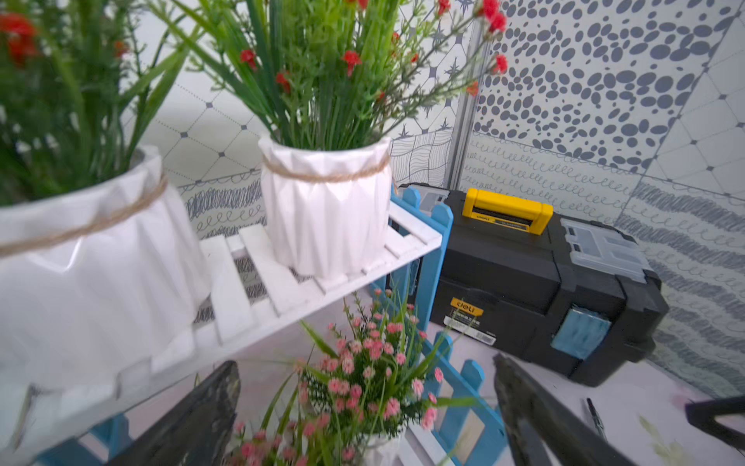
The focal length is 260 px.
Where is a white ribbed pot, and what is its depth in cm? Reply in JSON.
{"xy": [327, 219], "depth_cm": 15.1}
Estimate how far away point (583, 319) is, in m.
0.340
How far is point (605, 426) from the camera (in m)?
0.357
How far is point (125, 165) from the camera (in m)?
0.125
